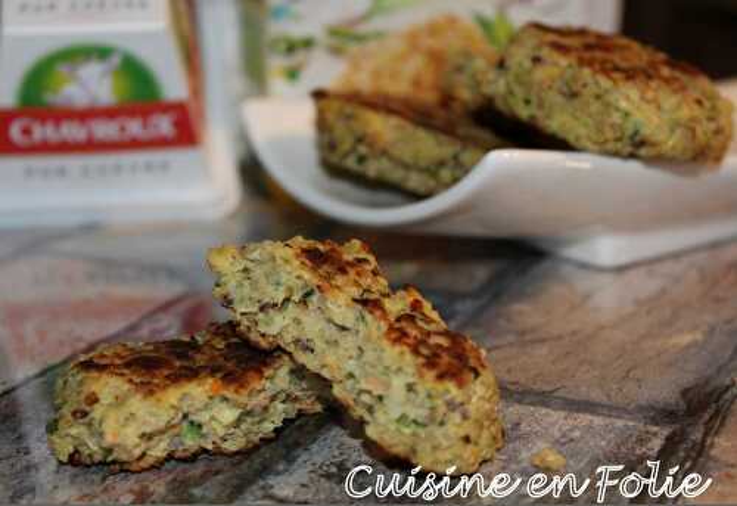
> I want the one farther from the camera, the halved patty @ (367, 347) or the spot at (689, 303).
The spot at (689, 303).
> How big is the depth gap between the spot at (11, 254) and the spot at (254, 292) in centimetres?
Approx. 13.2 centimetres.
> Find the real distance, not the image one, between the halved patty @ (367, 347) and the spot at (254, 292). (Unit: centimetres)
Approx. 3.3 centimetres.
